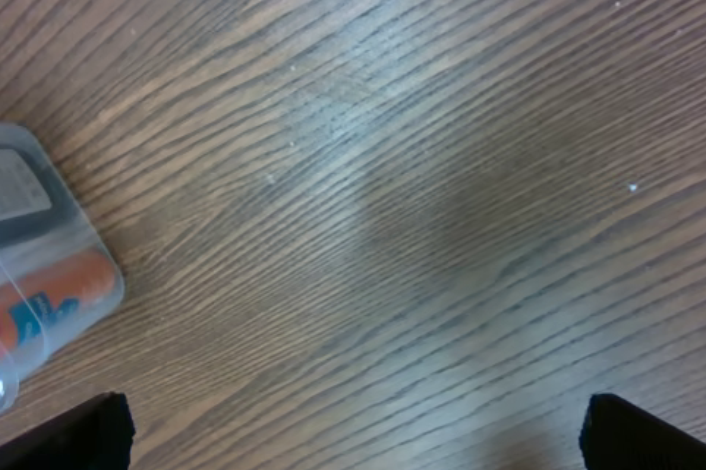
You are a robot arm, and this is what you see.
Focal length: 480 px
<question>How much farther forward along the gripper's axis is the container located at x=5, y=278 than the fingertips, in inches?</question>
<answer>The container: 3.8 inches.</answer>
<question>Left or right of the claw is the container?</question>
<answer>That's left.</answer>
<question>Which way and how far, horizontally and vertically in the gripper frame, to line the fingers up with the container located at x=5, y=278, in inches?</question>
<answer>The gripper should go 5.6 inches to the left and 0.8 inches down.</answer>
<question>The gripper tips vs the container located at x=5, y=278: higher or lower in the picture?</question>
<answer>In the picture, the gripper tips appear lower than the container located at x=5, y=278.</answer>
